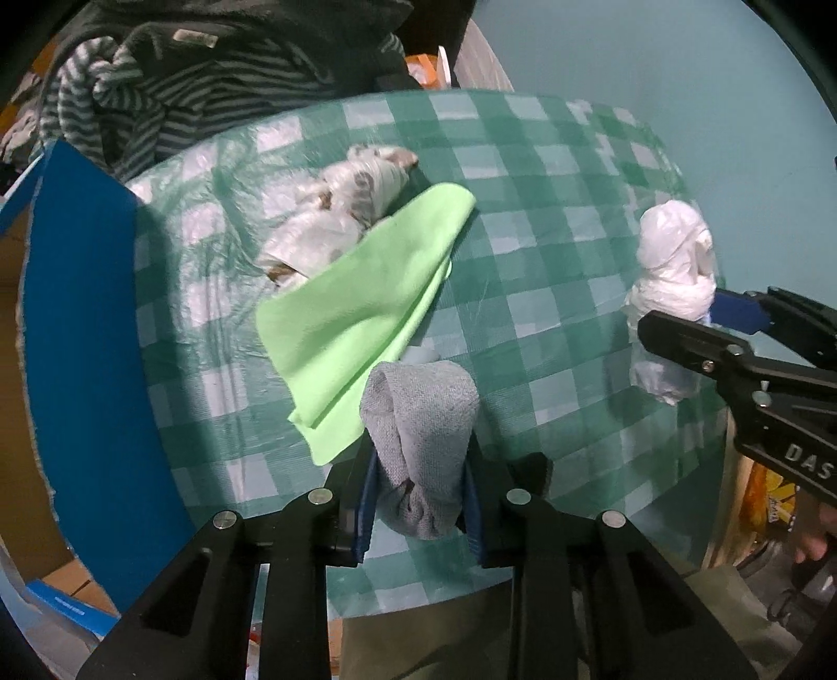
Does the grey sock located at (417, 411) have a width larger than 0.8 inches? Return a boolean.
true
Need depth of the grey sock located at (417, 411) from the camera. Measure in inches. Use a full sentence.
In this image, the depth of the grey sock located at (417, 411) is roughly 3.9 inches.
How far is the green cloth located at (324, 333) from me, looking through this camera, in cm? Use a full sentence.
Seen from the camera, the green cloth located at (324, 333) lies at a depth of 16.7 centimeters.
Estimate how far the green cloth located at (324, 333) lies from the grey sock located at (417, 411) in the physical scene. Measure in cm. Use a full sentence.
The straight-line distance between the grey sock located at (417, 411) and the green cloth located at (324, 333) is 8.9 centimeters.
